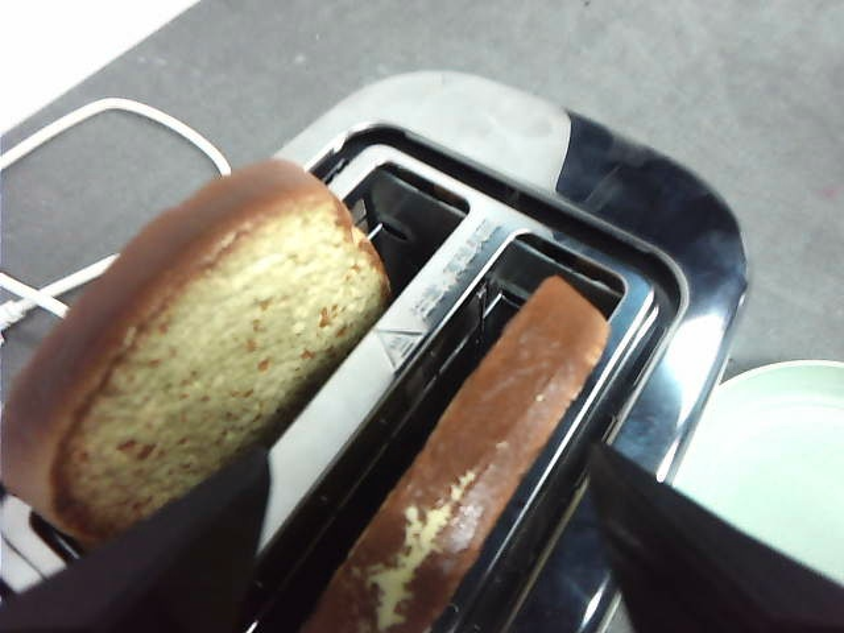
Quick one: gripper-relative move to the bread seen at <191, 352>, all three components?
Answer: 56 millimeters left, 15 millimeters up and 20 millimeters forward
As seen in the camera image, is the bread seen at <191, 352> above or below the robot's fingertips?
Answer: above
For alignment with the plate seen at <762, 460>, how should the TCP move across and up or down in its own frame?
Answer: 179 millimeters right and 117 millimeters down
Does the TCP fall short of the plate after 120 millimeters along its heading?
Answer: yes
